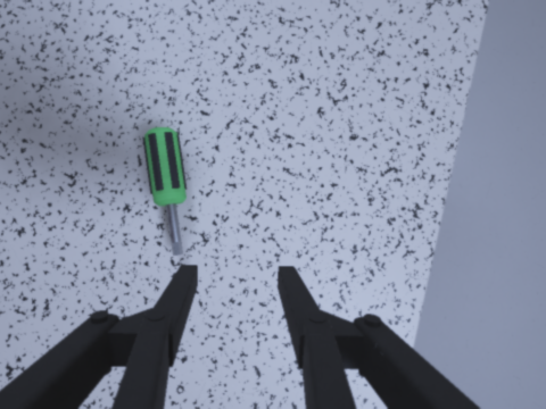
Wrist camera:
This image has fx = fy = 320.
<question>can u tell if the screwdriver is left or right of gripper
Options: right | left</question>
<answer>left</answer>
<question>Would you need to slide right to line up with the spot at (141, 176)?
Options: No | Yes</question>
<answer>No</answer>
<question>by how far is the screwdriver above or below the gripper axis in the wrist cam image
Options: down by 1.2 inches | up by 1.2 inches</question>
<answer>up by 1.2 inches</answer>
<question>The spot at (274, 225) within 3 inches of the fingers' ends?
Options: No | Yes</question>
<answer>No</answer>
